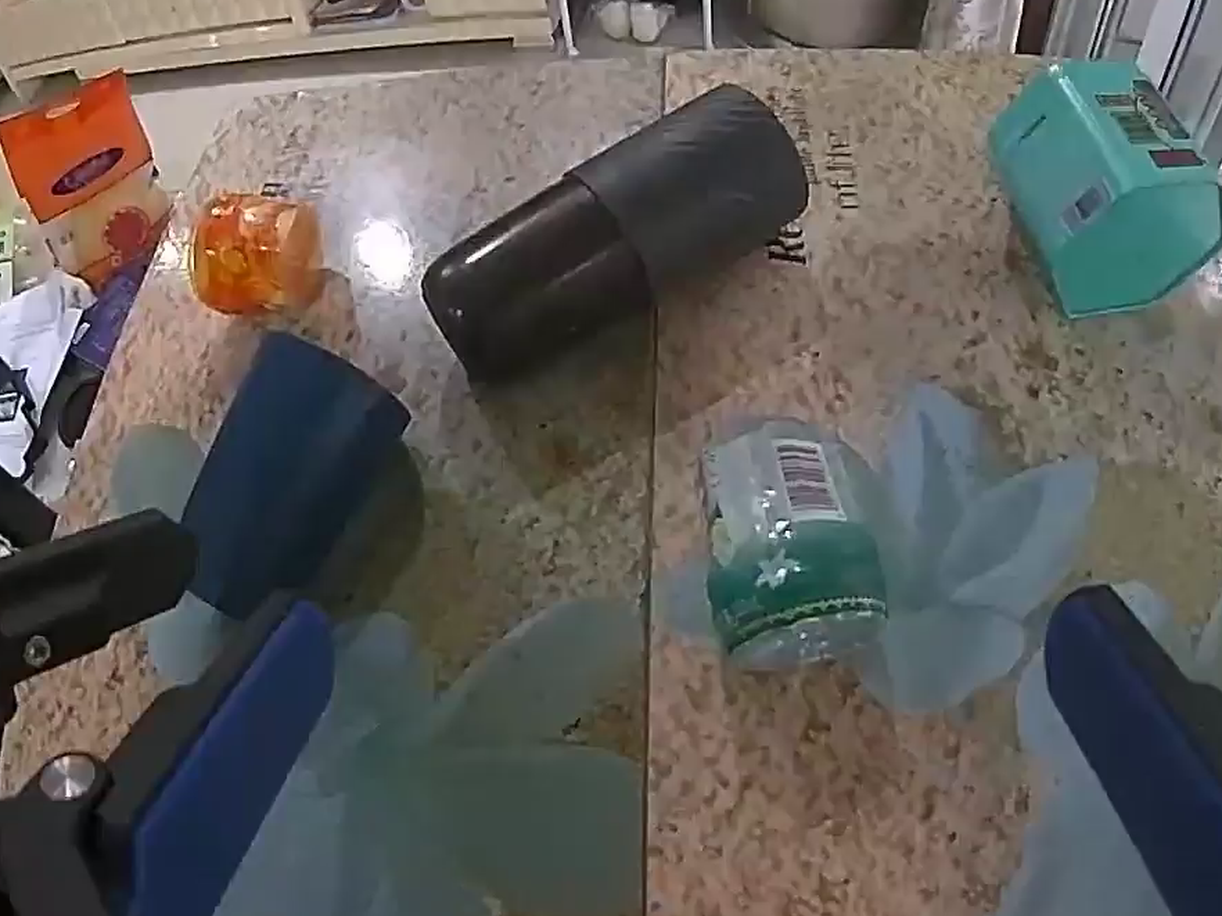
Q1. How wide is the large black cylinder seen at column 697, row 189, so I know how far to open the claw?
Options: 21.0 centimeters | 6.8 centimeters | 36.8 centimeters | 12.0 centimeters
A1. 6.8 centimeters

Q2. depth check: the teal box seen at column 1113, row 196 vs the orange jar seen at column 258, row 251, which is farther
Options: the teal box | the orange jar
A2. the orange jar

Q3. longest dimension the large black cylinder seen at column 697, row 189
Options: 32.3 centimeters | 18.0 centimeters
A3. 18.0 centimeters

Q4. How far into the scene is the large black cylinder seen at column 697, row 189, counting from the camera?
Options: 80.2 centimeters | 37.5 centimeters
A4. 37.5 centimeters

